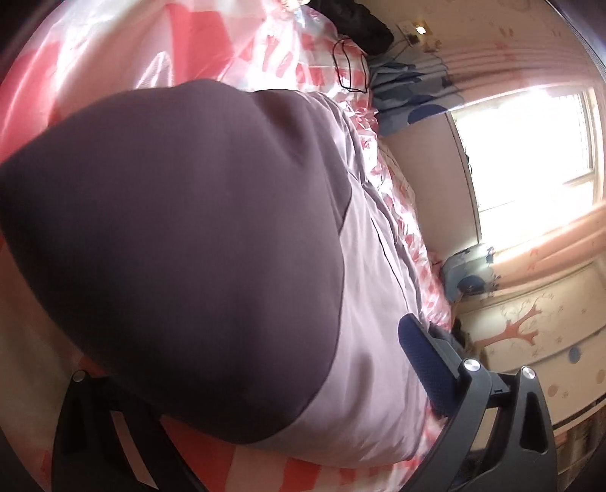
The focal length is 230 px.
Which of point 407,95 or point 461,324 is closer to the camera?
point 407,95

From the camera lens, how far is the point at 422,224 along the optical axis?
4.101 ft

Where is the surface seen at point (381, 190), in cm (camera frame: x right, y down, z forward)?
(25.7, -21.2, 73.1)

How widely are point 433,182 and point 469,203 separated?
279mm

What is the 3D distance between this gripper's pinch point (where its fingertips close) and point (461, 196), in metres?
1.351

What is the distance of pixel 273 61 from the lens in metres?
0.253

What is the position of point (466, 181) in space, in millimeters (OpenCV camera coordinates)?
(892, -403, 1011)

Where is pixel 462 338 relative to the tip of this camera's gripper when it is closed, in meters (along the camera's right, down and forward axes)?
(1.037, 0.518, 1.076)

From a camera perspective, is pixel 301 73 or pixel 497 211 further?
pixel 497 211

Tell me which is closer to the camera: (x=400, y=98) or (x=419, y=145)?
(x=400, y=98)

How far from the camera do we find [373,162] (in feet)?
2.396

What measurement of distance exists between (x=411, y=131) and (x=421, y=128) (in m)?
0.059

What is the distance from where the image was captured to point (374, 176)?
2.353ft

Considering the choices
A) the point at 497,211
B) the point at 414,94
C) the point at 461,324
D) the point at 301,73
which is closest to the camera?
the point at 301,73

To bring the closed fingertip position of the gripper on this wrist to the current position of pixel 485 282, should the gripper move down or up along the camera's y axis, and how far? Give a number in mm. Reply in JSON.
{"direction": "down", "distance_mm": 159}

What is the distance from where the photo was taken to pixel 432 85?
681mm

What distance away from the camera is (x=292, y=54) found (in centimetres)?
30.1

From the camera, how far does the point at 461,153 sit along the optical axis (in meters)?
0.922

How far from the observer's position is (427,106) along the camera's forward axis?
739 millimetres

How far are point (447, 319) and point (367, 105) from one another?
1.153 m

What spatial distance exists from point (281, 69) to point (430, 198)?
1.109 m

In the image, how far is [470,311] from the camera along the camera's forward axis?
1578 millimetres

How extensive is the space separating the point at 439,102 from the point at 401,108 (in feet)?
0.593

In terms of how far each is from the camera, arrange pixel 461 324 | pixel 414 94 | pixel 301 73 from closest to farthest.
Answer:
pixel 301 73, pixel 414 94, pixel 461 324

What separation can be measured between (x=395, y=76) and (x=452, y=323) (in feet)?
4.745

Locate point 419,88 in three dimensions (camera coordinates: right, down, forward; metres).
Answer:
(0.488, -0.702, 0.713)
